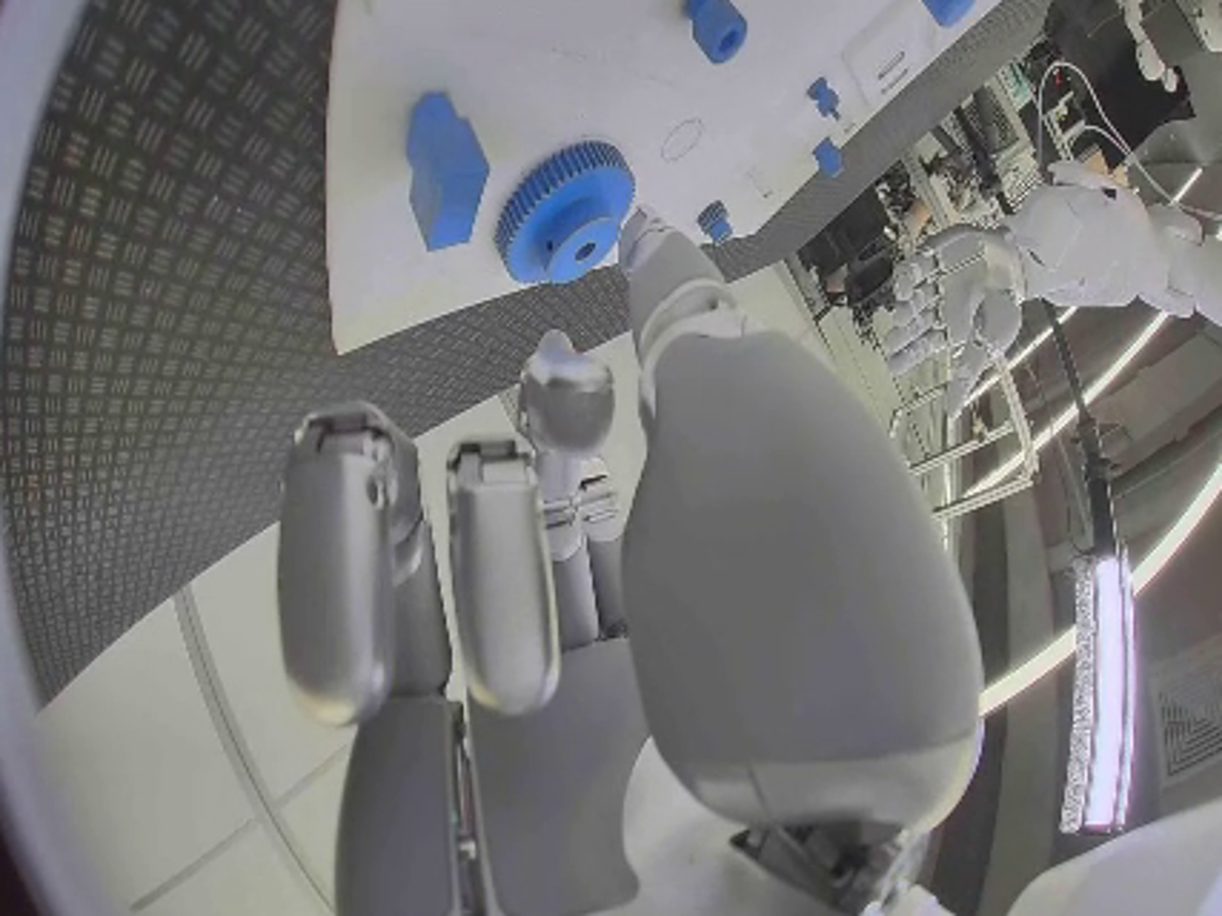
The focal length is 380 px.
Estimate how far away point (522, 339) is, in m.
0.244
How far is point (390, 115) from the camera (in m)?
0.068
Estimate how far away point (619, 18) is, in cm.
8.8
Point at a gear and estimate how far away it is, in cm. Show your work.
Position in the image: (565, 216)
Endpoints: (500, 262), (629, 170)
Apparent size = √((629 - 500)² + (262 - 170)²) = 158 px
Real size ≈ 5.7 cm
Distance from the camera = focal length × real size / apparent size = 380 × 5.7 / 158 = 13.7 cm
